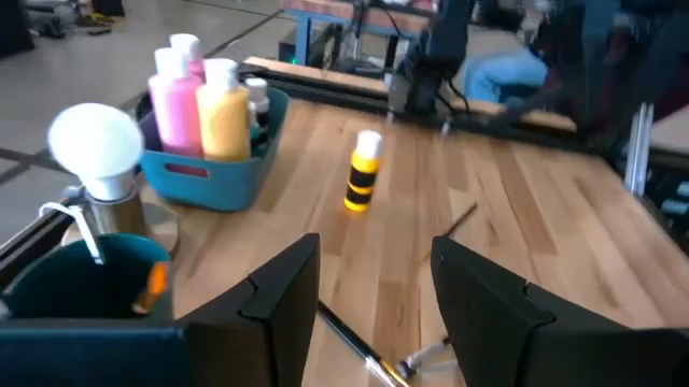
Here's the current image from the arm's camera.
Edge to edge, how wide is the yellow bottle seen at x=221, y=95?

About 4.6cm, judging by the image.

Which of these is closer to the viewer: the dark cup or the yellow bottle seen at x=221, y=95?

The dark cup is closer to the camera.

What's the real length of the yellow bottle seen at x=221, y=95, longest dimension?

I'd say 10.1cm.

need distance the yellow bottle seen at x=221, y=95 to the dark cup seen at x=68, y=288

roughly 20.3cm

